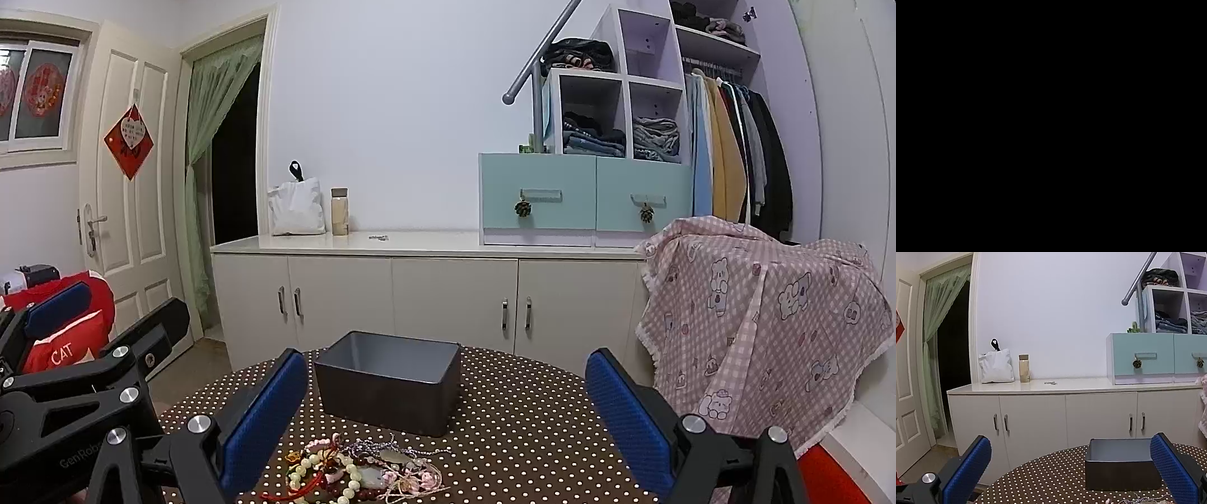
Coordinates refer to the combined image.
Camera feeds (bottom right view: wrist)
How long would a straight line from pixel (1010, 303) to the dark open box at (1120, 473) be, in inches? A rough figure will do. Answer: 57 in
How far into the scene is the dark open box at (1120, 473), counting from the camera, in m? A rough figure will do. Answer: 0.29 m
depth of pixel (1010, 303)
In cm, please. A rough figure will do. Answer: 146 cm
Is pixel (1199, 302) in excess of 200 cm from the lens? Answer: No
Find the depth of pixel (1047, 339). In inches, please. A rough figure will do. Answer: 56 in
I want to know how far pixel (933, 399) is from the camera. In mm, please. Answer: 2001 mm
